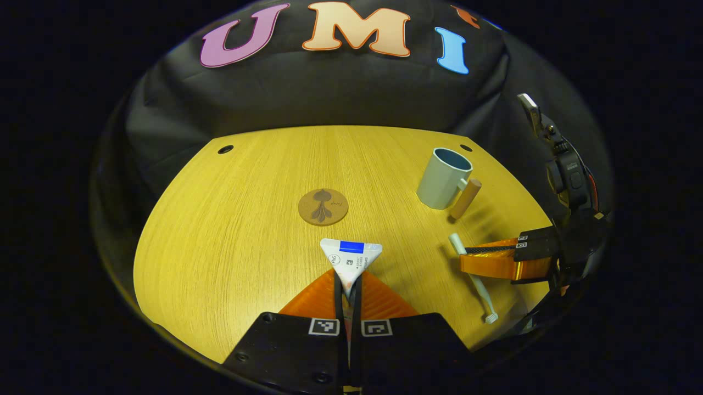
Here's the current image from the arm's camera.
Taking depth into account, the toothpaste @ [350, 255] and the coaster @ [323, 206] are 15.3 cm apart.
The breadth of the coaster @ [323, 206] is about 7.9 cm.
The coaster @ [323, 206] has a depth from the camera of 27.9 cm.
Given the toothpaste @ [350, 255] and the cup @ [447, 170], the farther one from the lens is the cup.
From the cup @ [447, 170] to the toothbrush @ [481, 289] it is 20.1 cm.
